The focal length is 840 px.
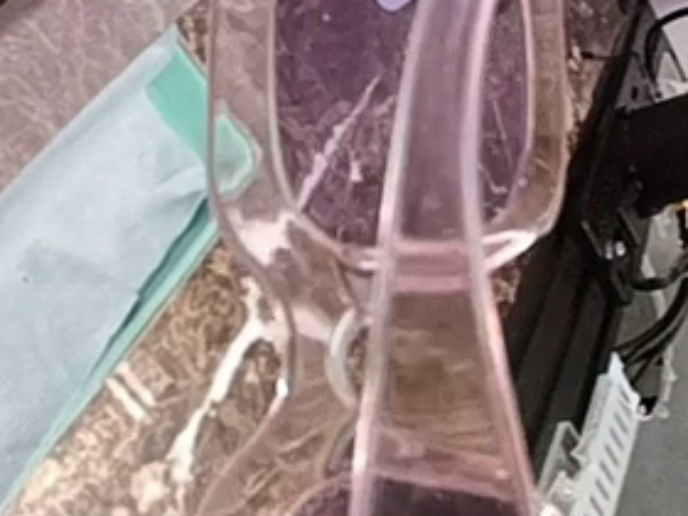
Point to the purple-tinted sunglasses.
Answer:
(406, 101)

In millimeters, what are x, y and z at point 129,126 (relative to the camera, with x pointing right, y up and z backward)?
(-59, 35, -224)

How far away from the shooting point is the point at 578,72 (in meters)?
0.490

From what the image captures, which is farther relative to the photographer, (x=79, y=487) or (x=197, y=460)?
(x=197, y=460)

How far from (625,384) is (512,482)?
38.5cm

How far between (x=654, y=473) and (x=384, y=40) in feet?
1.365

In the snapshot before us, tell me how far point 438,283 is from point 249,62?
0.116 ft

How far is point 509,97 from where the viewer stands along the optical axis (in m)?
0.100

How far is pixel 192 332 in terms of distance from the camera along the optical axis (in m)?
0.234

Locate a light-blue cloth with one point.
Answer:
(1, 323)

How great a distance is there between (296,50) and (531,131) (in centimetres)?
3.0

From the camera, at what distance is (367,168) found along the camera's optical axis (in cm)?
9.7

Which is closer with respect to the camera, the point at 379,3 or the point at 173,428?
the point at 379,3

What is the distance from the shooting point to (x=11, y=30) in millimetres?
114

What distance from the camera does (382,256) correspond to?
93mm

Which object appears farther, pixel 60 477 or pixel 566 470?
pixel 566 470

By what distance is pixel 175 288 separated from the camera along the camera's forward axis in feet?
0.707

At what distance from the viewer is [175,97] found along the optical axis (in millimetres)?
234

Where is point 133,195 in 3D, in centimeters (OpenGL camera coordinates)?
(-5.6, 1.6, -22.1)
